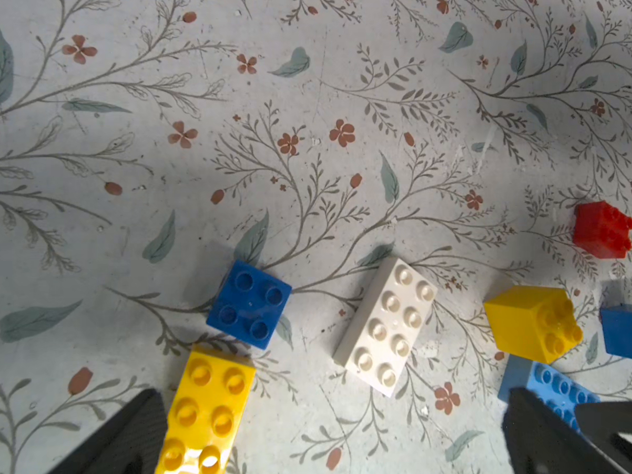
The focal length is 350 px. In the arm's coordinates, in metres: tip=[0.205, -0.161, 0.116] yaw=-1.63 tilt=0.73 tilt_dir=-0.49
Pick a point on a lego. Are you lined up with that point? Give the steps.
Lego: at (388, 326)
Where the gripper would land, going straight down: (270, 346)
Offset right in the picture ≈ 0.065 m
Offset up in the picture ≈ 0.006 m
Picture right, in the arm's axes = (cos(yaw), sin(yaw)) = (cos(-1.63), sin(-1.63)) = (-0.059, -0.998)
Picture up, in the arm's axes = (-sin(yaw), cos(yaw)) = (0.998, -0.059)
Move = offset right × picture right + offset up × picture up = 0.065 × (-0.059, -0.998) + 0.006 × (0.998, -0.059) = (0.002, -0.065) m
New position = tip + move = (0.205, -0.161) + (0.002, -0.065) = (0.207, -0.226) m
Distance to move = √(0.002² + (-0.065)²) = 0.065 m
Lined up (within 0.02 m)? 0.065 ≥ 0.02, so no
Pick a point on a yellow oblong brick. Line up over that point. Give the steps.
Yellow oblong brick: at (204, 430)
Where the gripper would land, going straight down: (270, 346)
Offset right in the picture ≈ -0.028 m
Offset up in the picture ≈ -0.033 m
Picture right, in the arm's axes = (cos(yaw), sin(yaw)) = (cos(-1.63), sin(-1.63)) = (-0.059, -0.998)
Picture up, in the arm's axes = (-sin(yaw), cos(yaw)) = (0.998, -0.059)
Move = offset right × picture right + offset up × picture up = -0.028 × (-0.059, -0.998) + (-0.033) × (0.998, -0.059) = (-0.031, 0.030) m
New position = tip + move = (0.205, -0.161) + (-0.031, 0.030) = (0.174, -0.131) m
Distance to move = √((-0.031)² + 0.030²) = 0.043 m
Lined up to begin with (within 0.02 m)? 0.043 ≥ 0.02, so no
